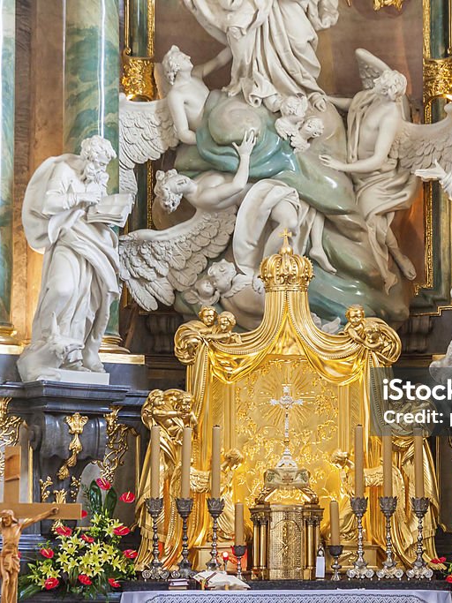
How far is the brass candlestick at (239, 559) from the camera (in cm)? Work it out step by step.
Opposite edges: (239, 544), (239, 579)
Real size ~ 27.3 cm
Apparent size = 579 - 544 = 35 px
Focal length ~ 1880 px
Depth = focal length * real size / apparent size = 1880 * 27.3 / 35 = 1466.4 cm
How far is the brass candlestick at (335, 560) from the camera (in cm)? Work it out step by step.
Opposite edges: (335, 544), (335, 581)
Real size ~ 29.7 cm
Apparent size = 581 - 544 = 37 px
Depth = focal length * real size / apparent size = 1880 * 29.7 / 37 = 1509.1 cm
